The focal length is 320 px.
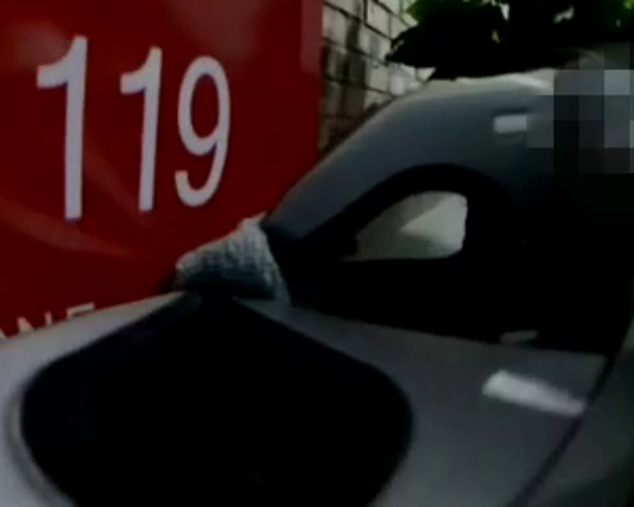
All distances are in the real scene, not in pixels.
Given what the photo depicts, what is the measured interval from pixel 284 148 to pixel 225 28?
5.7 cm

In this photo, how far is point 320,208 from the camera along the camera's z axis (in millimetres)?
103

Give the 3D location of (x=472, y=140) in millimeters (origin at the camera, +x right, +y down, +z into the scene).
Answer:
(43, -27, 86)

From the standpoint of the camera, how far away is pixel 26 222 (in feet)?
0.195

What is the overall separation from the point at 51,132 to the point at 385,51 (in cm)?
71.3

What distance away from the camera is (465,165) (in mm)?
89

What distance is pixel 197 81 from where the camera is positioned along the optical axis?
0.278 ft

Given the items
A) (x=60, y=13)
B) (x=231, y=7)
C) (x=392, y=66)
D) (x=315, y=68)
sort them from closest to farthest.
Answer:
(x=60, y=13)
(x=231, y=7)
(x=315, y=68)
(x=392, y=66)

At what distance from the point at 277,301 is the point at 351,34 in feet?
1.786

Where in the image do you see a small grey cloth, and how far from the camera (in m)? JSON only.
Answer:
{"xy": [237, 260], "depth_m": 0.094}

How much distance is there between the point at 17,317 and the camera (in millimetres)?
68

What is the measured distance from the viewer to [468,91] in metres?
0.082

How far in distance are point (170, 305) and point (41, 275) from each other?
4.3cm

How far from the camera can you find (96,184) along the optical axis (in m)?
0.072

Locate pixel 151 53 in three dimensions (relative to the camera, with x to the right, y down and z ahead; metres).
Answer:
(-0.044, -0.055, 0.068)

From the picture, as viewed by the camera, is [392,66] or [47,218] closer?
[47,218]

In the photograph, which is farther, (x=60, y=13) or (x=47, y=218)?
(x=47, y=218)

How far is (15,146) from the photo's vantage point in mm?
49
